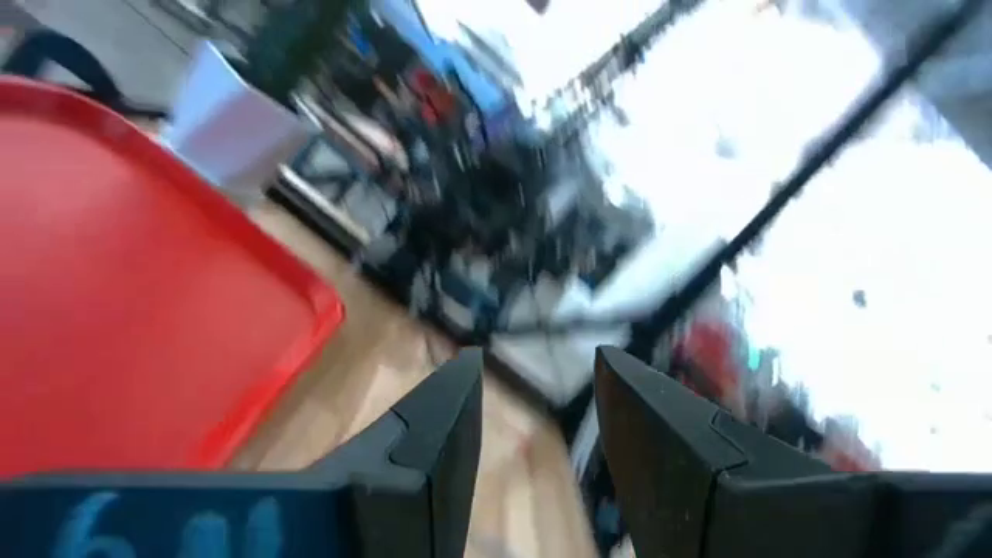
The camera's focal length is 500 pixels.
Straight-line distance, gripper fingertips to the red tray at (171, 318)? Approximately 0.373m.
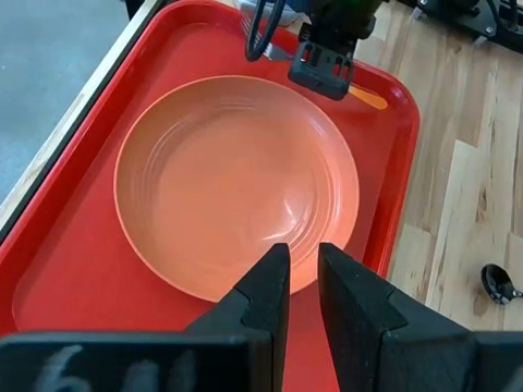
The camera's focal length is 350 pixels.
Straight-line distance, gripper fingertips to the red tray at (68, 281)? Approximately 0.313m.
